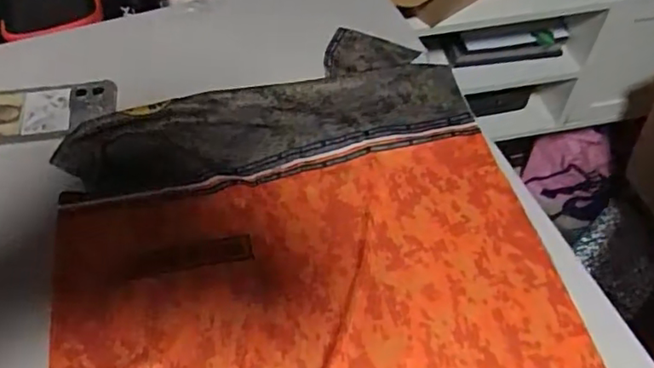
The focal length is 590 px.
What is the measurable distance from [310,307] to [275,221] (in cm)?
10.4

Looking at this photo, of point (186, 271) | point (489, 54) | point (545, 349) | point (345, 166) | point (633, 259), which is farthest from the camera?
point (633, 259)

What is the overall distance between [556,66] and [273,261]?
2.622ft

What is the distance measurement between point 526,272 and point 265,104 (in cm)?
35.1

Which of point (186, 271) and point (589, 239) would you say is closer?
point (186, 271)

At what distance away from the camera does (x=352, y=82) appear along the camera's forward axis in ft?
2.383

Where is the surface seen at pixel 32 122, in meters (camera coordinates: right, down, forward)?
(-0.347, -0.073, 0.690)

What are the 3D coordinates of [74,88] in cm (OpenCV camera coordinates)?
(-30.7, -11.7, 71.2)

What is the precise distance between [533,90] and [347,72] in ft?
2.184

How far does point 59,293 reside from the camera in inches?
22.88

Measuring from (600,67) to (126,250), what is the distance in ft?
3.179

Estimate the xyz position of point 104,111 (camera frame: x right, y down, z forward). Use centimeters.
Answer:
(-26.3, -8.6, 69.1)

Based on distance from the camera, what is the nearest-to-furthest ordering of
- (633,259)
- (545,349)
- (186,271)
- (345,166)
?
(545,349), (186,271), (345,166), (633,259)

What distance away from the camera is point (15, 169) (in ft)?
2.165

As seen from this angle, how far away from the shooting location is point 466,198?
640 millimetres

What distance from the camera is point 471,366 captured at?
0.538 metres

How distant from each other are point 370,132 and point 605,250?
1.000 metres

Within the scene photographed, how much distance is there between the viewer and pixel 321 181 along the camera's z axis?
65.3 centimetres

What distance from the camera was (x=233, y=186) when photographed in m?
0.649

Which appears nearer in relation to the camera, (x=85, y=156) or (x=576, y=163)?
(x=85, y=156)

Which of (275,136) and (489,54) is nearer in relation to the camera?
(275,136)

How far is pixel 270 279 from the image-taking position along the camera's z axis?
58.7 centimetres

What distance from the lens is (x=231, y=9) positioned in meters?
0.835
